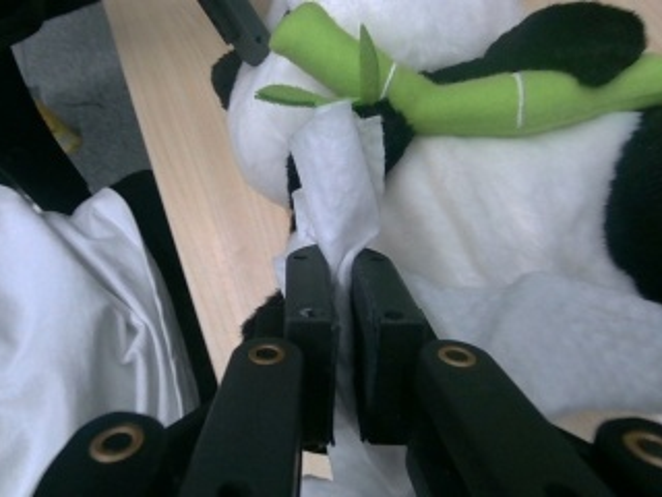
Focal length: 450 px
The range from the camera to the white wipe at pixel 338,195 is 10.3 cm.
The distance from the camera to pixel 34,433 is 25.0 cm.
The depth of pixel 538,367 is 10.7 cm.
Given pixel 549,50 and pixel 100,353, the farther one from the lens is pixel 100,353.
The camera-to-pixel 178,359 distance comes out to 31.7 cm.
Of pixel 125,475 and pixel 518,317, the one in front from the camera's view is pixel 125,475.
